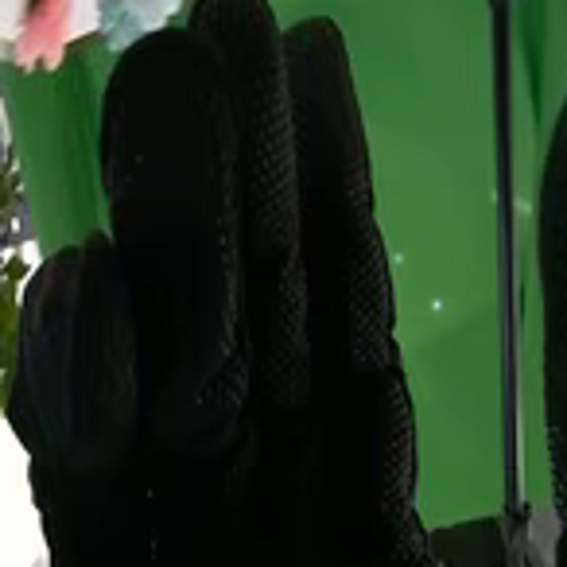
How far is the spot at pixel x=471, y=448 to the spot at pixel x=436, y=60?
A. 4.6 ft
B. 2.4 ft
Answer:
B. 2.4 ft
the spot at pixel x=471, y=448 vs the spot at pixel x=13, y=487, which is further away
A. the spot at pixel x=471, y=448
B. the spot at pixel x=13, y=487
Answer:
B. the spot at pixel x=13, y=487
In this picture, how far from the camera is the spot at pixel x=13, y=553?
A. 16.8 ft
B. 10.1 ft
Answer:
B. 10.1 ft
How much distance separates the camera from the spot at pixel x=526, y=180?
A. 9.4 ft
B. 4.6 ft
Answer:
B. 4.6 ft
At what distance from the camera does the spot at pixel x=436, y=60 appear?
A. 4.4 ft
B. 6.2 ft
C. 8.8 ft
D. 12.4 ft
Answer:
A. 4.4 ft
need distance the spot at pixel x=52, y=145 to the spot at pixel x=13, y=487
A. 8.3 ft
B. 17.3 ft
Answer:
A. 8.3 ft
